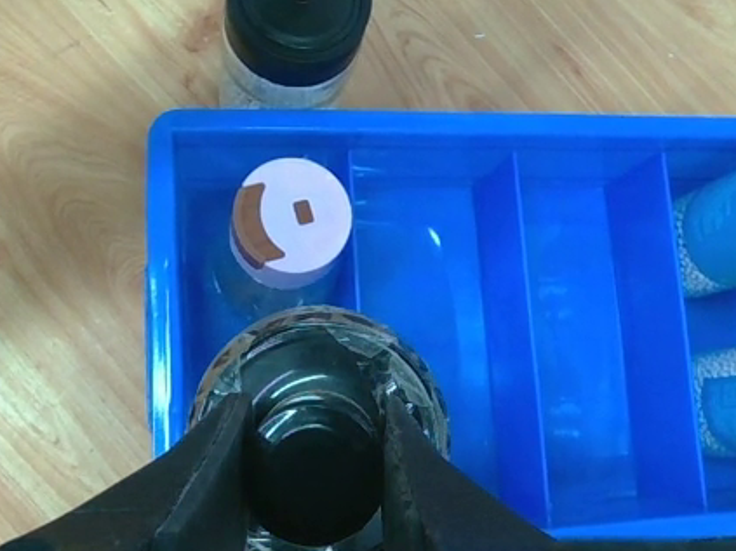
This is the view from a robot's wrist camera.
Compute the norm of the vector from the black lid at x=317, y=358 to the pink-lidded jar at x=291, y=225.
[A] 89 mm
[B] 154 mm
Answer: B
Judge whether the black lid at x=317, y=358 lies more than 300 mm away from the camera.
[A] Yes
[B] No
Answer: B
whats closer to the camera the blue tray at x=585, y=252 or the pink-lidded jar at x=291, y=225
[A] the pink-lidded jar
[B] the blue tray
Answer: A
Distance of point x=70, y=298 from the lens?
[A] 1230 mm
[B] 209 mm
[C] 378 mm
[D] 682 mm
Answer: C
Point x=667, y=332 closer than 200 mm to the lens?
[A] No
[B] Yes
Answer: A
